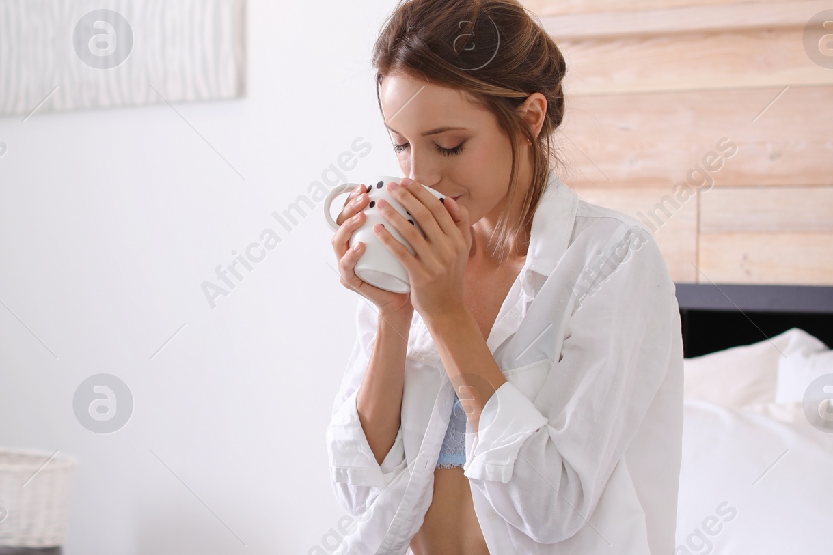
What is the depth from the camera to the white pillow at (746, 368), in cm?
227.9
